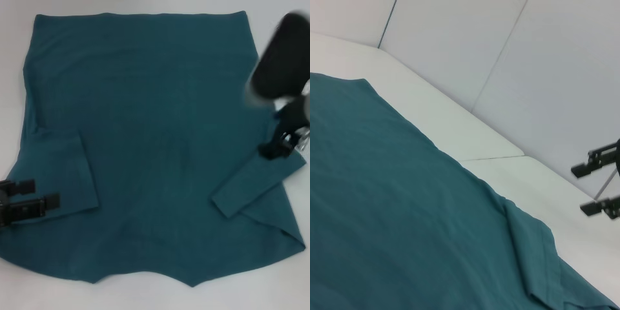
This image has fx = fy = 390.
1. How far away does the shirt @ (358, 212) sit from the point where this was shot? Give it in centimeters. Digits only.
43.3
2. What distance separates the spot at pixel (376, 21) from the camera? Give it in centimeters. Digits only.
112.0
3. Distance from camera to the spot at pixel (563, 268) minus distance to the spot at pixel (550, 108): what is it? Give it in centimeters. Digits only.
-39.8
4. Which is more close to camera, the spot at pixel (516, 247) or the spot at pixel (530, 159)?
spot at pixel (516, 247)
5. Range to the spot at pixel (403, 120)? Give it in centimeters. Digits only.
74.8
